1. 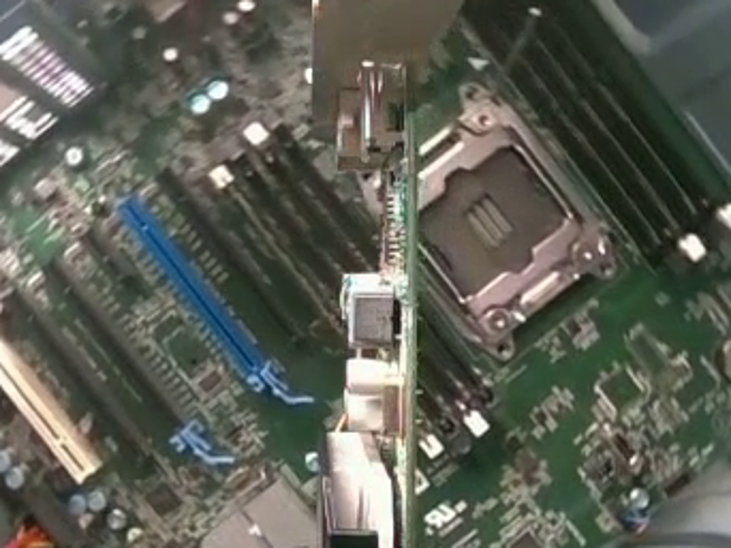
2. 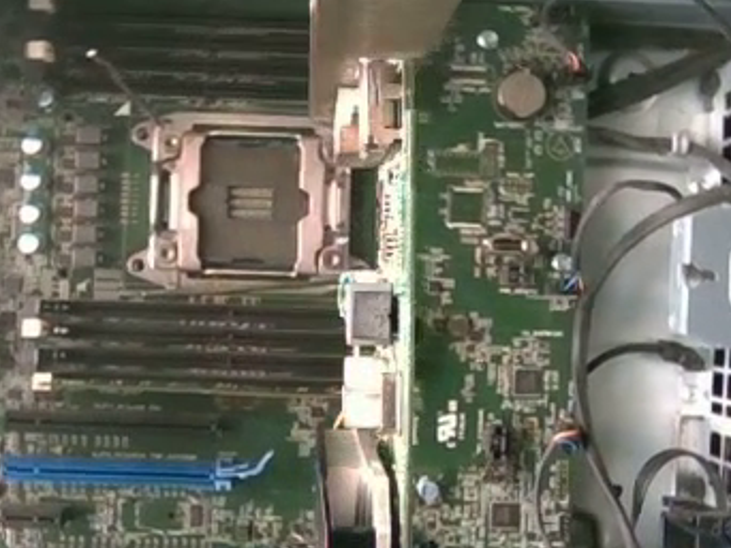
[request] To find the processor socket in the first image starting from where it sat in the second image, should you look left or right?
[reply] right
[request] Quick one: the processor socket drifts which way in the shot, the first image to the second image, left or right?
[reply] left
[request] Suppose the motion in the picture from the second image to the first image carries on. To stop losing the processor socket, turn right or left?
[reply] right
